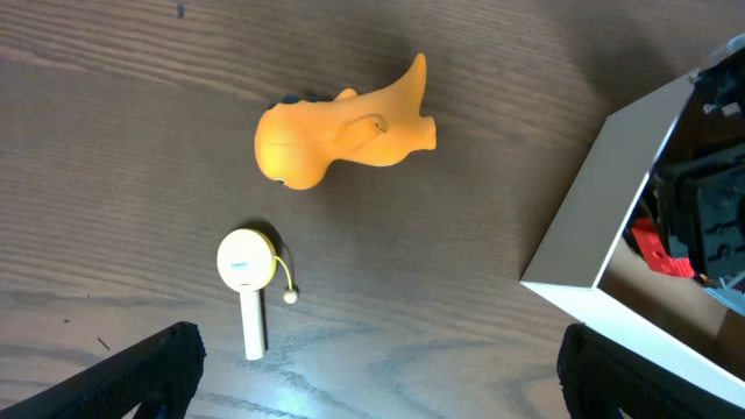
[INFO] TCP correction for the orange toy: 0.005m left and 0.008m up
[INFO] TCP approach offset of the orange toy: 0.188m
